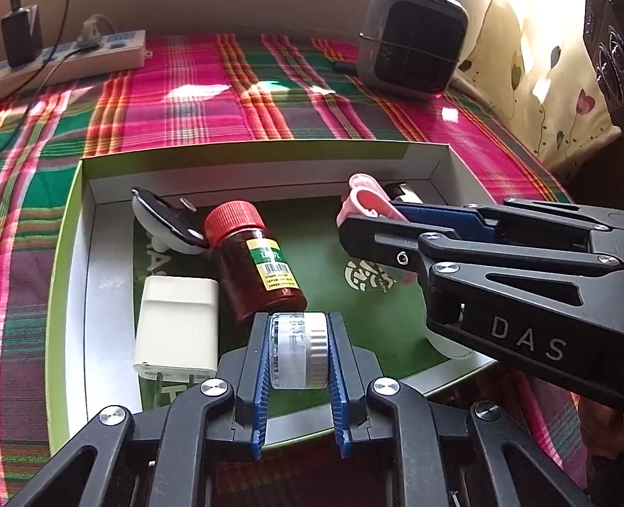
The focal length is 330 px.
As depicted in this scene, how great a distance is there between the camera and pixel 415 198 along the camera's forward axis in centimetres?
21.0

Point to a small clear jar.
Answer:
(299, 351)

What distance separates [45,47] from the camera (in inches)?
11.98

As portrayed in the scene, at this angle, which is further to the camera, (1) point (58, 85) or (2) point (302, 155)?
(1) point (58, 85)

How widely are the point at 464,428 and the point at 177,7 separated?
1.757 feet

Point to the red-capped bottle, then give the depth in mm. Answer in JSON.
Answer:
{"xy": [258, 259], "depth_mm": 132}

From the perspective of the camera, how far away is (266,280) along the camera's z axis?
127mm

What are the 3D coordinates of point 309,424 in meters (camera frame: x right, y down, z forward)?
(-0.001, 0.071, 0.126)

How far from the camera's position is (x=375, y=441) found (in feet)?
0.22

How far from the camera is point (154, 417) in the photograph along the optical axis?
0.07 m

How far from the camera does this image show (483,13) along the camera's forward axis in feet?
1.37

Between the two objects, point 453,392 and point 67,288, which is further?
point 453,392

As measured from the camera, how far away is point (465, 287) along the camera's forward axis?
3.06 inches

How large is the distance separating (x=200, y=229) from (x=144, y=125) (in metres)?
0.12

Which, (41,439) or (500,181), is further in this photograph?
(500,181)

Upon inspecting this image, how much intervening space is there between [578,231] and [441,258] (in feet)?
0.22

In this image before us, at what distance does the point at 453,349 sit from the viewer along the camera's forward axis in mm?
150

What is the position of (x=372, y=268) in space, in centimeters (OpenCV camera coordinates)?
(3.4, 0.8, 18.3)

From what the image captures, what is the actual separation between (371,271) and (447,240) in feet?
0.24
